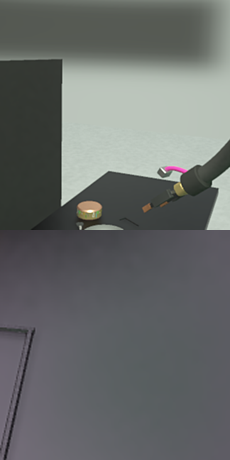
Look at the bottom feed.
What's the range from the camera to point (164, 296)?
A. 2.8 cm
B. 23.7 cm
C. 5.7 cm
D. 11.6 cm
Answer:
B. 23.7 cm
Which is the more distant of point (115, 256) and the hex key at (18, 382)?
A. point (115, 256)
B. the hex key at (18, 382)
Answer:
A. point (115, 256)
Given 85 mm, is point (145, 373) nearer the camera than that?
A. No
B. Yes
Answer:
A. No
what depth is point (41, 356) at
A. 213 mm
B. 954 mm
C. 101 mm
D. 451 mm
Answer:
A. 213 mm
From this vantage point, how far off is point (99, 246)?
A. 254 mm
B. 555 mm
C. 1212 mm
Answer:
A. 254 mm
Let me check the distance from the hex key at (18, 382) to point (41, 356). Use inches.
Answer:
0.7 in
